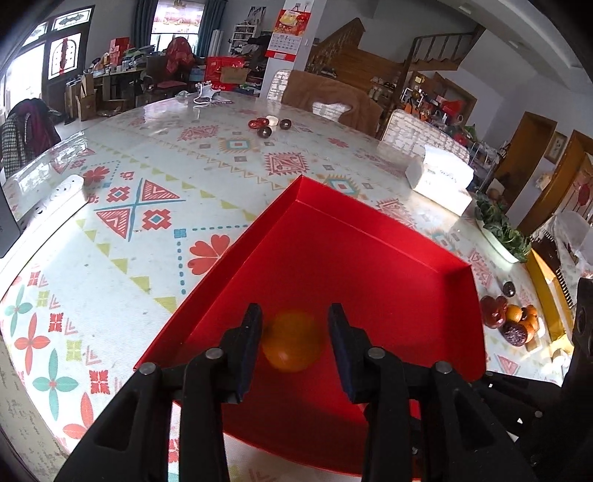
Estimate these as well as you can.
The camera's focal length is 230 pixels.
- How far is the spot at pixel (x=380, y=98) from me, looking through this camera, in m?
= 2.612
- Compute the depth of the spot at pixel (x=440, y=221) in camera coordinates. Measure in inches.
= 13.9
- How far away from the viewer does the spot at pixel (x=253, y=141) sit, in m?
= 0.365
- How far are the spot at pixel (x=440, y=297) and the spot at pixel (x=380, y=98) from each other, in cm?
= 345.0
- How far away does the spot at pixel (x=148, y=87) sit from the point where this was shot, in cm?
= 200.4
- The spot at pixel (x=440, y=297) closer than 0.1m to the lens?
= No.
